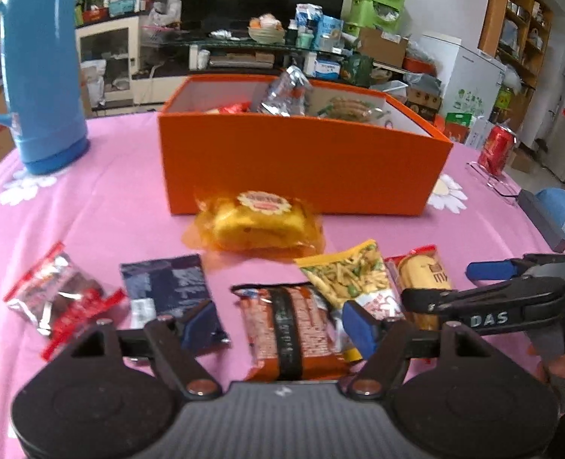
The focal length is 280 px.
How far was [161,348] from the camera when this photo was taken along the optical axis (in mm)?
74

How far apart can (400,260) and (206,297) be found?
0.530ft

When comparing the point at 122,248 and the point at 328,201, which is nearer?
the point at 122,248

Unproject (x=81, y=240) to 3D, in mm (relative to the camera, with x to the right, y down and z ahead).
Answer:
(-195, 9, 221)

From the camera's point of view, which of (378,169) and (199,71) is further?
(199,71)

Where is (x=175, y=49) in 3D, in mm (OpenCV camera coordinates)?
(-652, -1097, 1368)

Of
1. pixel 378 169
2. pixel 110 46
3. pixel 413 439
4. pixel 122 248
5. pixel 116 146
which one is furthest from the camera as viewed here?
pixel 110 46

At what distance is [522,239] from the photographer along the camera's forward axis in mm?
325

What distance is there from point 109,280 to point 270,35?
155.6cm

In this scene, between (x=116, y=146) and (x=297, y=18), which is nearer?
(x=116, y=146)

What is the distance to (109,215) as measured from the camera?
0.25 meters

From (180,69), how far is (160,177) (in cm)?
141.0

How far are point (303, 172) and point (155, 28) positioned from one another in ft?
5.36

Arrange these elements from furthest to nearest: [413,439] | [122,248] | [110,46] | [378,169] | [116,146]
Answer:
[110,46], [116,146], [378,169], [122,248], [413,439]

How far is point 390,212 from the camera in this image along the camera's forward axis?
0.30 m

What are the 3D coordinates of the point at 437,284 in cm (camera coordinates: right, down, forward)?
(12.8, 4.5, 20.4)

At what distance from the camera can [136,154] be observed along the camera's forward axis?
0.35 m

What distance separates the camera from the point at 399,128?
34.2 cm

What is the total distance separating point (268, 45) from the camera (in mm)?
1337

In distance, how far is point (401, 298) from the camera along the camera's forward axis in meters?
0.19

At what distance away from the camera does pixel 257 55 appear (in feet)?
4.53

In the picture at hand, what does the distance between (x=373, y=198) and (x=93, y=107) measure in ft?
5.81

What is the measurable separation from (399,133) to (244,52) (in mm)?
1544
